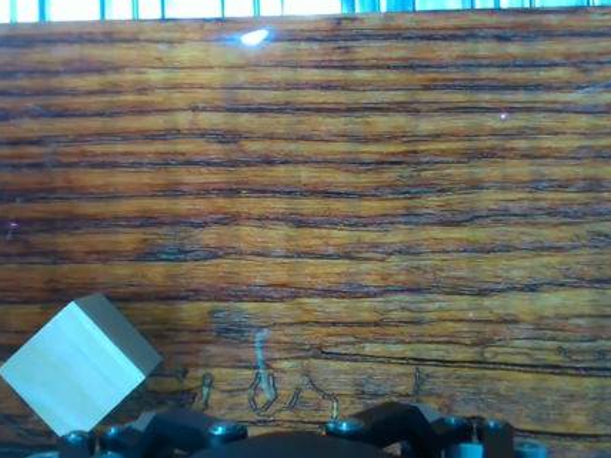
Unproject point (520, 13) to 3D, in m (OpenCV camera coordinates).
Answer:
(0.139, -0.140, 0.423)

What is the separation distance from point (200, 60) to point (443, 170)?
173 millimetres

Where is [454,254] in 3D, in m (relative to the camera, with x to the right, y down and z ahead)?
(0.097, 0.017, 0.420)

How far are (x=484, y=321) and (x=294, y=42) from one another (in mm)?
220

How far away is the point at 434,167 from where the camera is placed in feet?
1.381

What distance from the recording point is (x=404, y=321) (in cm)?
41.9

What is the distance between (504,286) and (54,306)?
0.291m

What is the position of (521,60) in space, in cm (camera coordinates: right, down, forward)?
(14.0, -10.9, 42.2)

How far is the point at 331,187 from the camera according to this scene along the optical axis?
0.420 m

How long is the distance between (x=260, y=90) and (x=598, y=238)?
9.41 inches

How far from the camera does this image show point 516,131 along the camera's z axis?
1.382ft

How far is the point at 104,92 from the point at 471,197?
0.248 meters

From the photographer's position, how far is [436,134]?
421mm

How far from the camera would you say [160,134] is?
1.372 ft

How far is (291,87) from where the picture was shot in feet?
1.379

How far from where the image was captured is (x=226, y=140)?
1.375ft

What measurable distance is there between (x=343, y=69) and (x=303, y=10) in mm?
46

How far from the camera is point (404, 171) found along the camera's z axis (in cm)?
42.1
